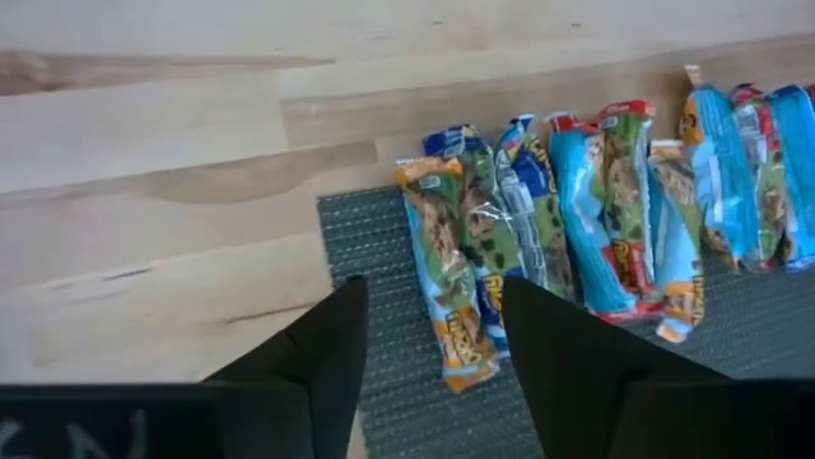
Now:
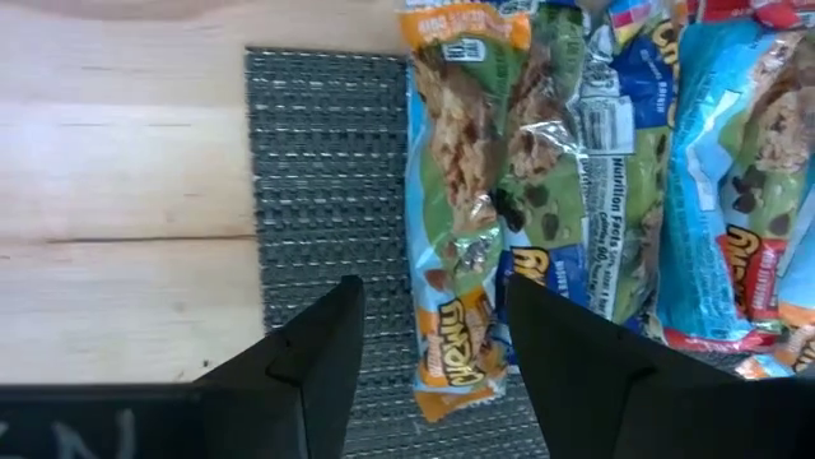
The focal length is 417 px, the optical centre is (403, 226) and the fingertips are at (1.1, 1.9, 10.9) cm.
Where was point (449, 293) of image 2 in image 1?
[450, 308]
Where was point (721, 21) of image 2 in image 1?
[566, 131]
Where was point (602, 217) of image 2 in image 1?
[531, 249]
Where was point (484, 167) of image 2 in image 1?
[452, 236]
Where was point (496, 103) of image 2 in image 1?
[450, 204]
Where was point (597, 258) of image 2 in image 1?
[533, 273]
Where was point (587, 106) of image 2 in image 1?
[505, 191]
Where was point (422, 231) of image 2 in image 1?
[427, 276]
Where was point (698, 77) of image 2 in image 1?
[562, 162]
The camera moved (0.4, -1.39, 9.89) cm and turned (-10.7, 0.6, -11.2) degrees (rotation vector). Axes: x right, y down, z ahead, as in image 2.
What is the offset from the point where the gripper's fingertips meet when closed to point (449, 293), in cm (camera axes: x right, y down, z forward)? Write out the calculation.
In image 1: (450, 308)
Lens distortion: small
Corrected for the turn = (450, 308) rotated by (10.7, -0.6, 11.2) degrees = (436, 236)
Disparity in y = 236 - 293 = -57 px
Pixels from centre = 236 - 226 = 10 px
Depth = (focal length * move down - pixels from centre * move ahead) / disparity = (417 * (-1.39) - 10 * 9.89) / (-57) = (-579.63 - 98.9) / (-57) = -678.53 / (-57) = 11.9 cm
Right of the camera = (x - centre x) * depth / focal length = (449 - 403) * 11.9 / 417 = 1.3 cm
Down from the camera = (y - centre y) * depth / focal length = (293 - 226) * 11.9 / 417 = 1.9 cm
From the fingertips = (right, down, depth) - fingertips = (1.3, 1.9, 11.9) - (1.1, 1.9, 10.9) = (0.2, 0.0, 1.0) cm
Between the fingers? maybe
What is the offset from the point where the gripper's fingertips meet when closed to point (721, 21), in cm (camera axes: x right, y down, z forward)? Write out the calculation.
In image 1: (566, 131)
Lens distortion: small
Corrected for the turn = (566, 131) rotated by (10.7, -0.6, 11.2) degrees = (594, 81)
Disparity in x = 594 - 721 = -127 px
Pixels from centre = 594 - 403 = 191 px
Depth = (focal length * move right - pixels from centre * move ahead) / disparity = (417 * 0.4 - 191 * 9.89) / (-127) = (166.8 - 1888.99) / (-127) = -1722.19 / (-127) = 13.6 cm
Right of the camera ≈ 10.5 cm
Down from the camera ≈ -6.9 cm
From the fingertips = (right, down, depth) - fingertips = (10.5, -6.9, 13.6) - (1.1, 1.9, 10.9) = (9.4, -8.8, 2.7) cm
Between the fingers? no
